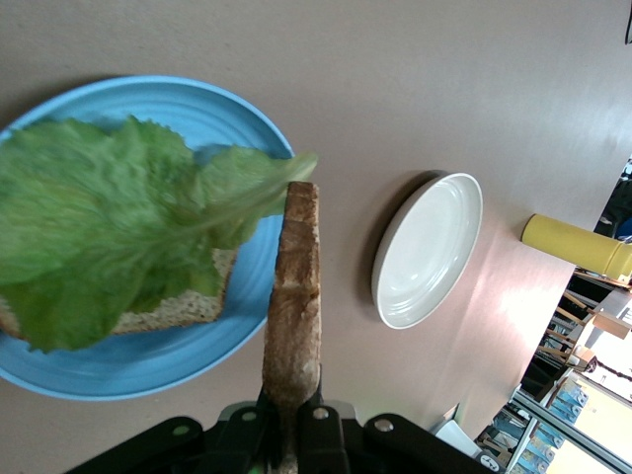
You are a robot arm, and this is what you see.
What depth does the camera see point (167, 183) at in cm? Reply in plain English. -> The distance between the lens and point (167, 183) is 20.3 centimetres.
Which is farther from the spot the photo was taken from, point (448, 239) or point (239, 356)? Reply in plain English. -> Between point (448, 239) and point (239, 356), the one lying at greater depth is point (448, 239).
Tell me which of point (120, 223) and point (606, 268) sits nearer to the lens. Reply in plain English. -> Depth-wise, of point (120, 223) and point (606, 268), the nearer is point (120, 223).
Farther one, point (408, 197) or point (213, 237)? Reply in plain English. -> Looking at point (408, 197) and point (213, 237), the one further back is point (408, 197).
